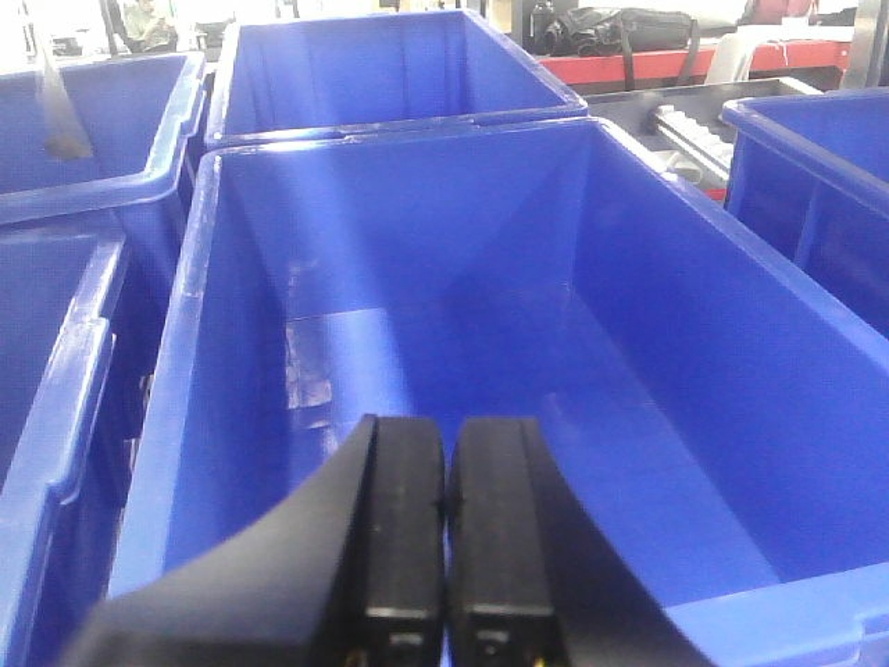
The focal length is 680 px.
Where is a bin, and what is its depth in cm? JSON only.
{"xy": [386, 72], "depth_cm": 102.7}
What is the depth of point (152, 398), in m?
0.310
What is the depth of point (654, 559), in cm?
42.6
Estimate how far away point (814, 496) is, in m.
0.378
